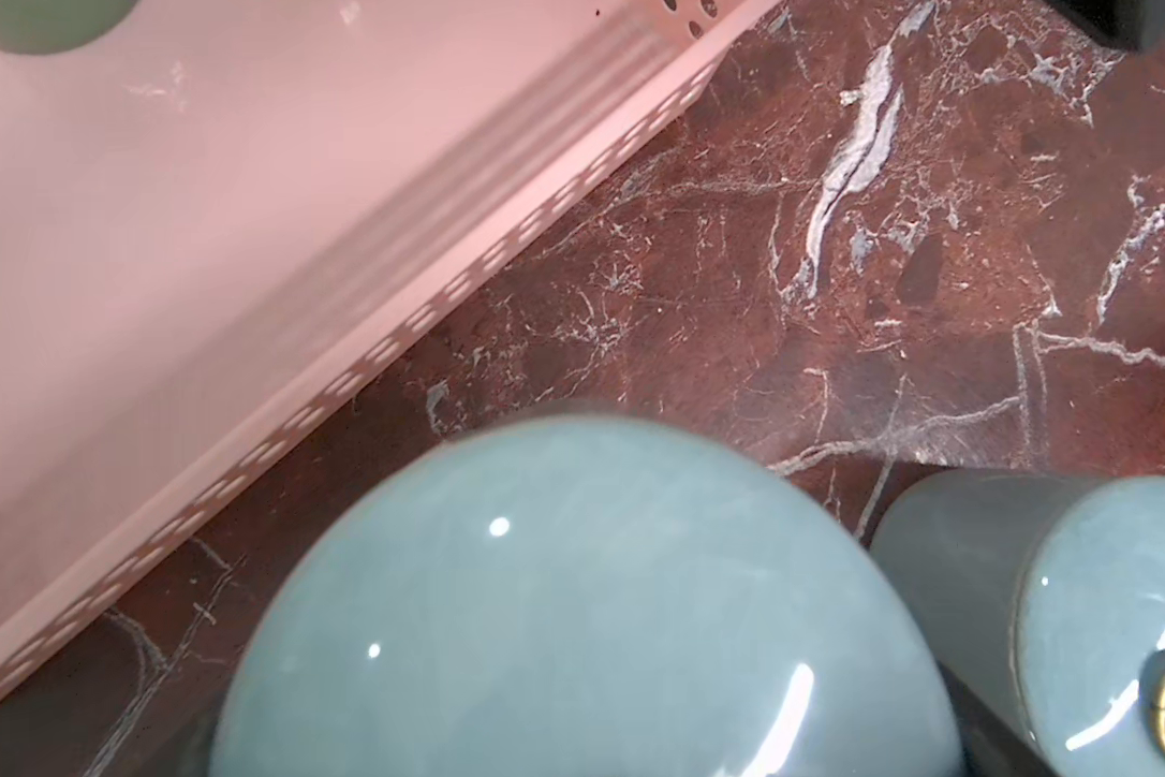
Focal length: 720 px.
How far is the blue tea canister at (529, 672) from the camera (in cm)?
7.0
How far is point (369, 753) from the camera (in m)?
0.06
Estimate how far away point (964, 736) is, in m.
0.07
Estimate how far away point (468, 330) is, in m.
0.26
